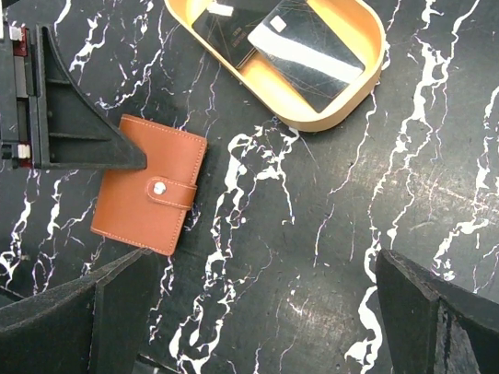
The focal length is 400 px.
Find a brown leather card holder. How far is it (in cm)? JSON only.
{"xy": [147, 196], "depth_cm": 33.5}
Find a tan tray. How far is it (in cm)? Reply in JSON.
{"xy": [345, 12], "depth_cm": 31.4}
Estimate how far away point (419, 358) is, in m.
0.10
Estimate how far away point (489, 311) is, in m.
0.08
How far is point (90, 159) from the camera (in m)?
0.31
